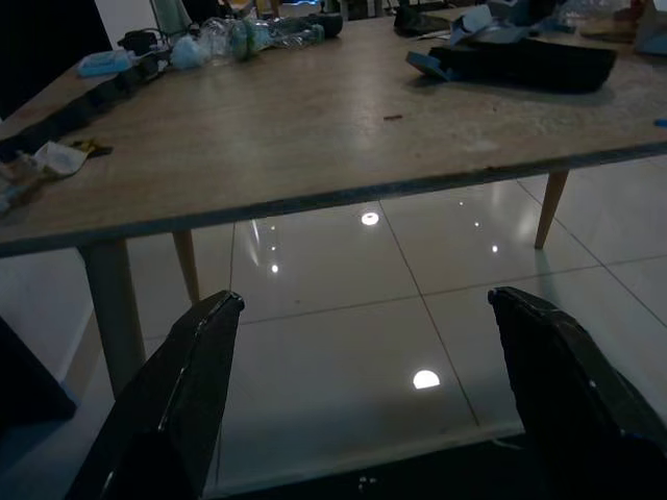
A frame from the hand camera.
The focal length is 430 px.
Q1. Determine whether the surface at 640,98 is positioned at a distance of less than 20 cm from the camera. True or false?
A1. false

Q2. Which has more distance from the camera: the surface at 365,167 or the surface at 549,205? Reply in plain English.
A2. That would be the surface at 549,205.

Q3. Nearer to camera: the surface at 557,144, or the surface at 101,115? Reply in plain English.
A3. I'd say the surface at 557,144.

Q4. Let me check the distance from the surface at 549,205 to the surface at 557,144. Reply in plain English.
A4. About 92 cm.

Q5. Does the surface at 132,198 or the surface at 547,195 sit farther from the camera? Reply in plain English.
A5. I'd go with the surface at 547,195.

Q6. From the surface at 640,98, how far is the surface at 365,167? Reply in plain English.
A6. About 32 cm apart.

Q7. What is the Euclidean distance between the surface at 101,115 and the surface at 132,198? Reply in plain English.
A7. About 26 cm, straight-line.

